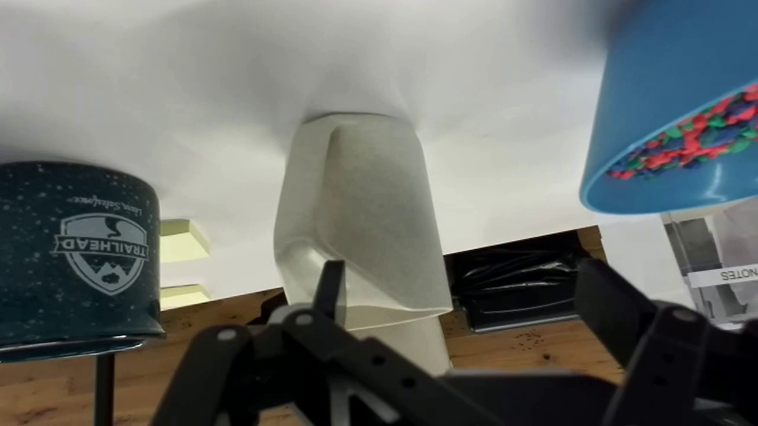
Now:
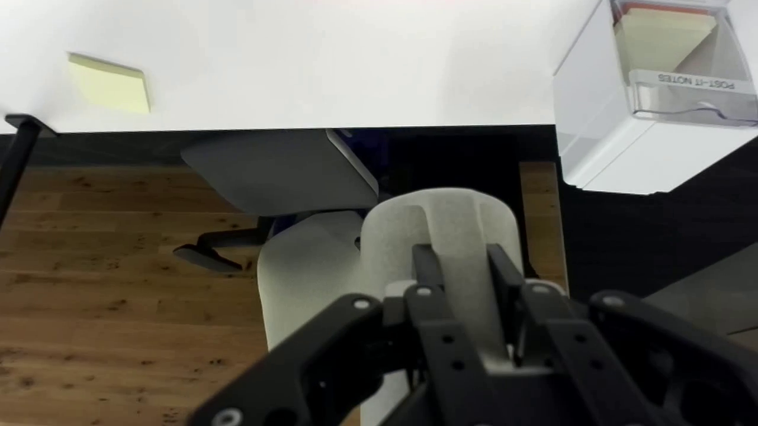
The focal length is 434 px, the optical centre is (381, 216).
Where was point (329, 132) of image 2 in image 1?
hidden
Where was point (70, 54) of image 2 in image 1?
hidden
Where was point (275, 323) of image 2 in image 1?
hidden
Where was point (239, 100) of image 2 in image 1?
hidden
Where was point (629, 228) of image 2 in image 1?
hidden
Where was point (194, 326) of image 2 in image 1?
hidden
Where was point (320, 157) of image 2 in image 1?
hidden
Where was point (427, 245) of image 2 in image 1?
moved
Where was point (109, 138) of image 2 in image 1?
hidden
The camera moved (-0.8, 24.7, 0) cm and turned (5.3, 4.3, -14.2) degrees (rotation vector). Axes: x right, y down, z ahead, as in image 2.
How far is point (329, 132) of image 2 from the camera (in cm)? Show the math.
Match in image 1: hidden, so can't triangulate
Depth by eye ≈ 116.8 cm
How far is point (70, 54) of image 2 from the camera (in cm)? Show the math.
Match in image 1: hidden, so can't triangulate
Depth by eye ≈ 51.3 cm
